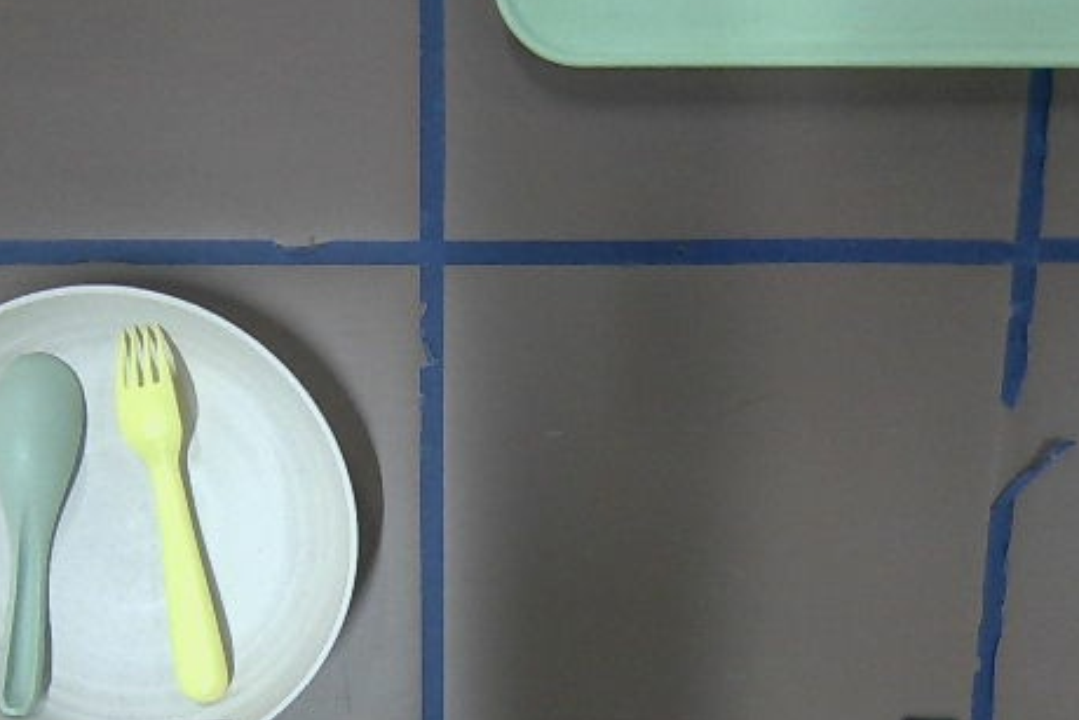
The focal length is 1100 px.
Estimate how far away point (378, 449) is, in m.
0.455
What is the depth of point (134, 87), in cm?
42.7
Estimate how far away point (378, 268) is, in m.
0.440
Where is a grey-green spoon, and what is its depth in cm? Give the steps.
Position in the image: (38, 395)
Opposite edges: (36, 355), (36, 707)
Size in the image = 707 - 355 = 352 px
Physical size ≈ 14.8 cm
Distance from the camera = focal length · physical size / size in the image = 1100 · 14.8 / 352 = 46.2 cm
